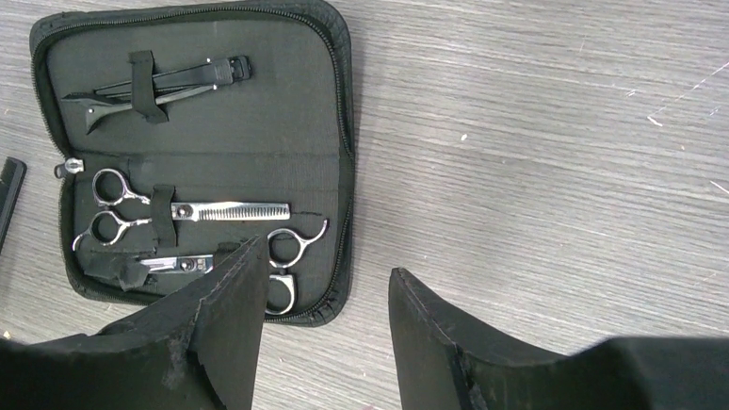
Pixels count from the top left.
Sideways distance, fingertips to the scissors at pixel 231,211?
Approximately 6.2 centimetres to the left.
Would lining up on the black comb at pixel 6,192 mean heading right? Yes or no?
no
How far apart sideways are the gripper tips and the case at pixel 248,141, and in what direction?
5.0 centimetres to the left, approximately.
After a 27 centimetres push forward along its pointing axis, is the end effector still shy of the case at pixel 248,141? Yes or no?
no
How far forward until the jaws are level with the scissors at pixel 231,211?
About 9.3 centimetres.
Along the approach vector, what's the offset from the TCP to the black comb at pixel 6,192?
13.9 centimetres from the fingertips.
